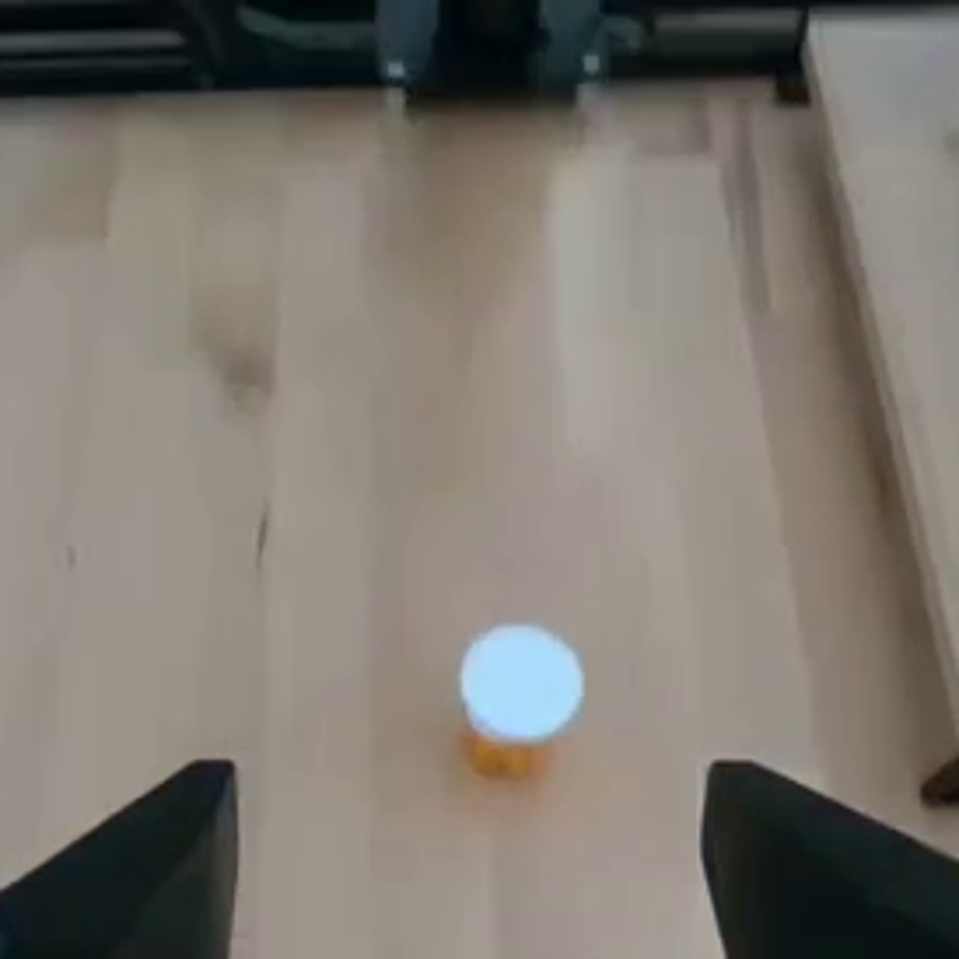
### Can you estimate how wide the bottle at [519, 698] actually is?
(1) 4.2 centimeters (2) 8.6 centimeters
1

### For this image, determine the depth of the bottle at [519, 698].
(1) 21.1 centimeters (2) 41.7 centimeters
2

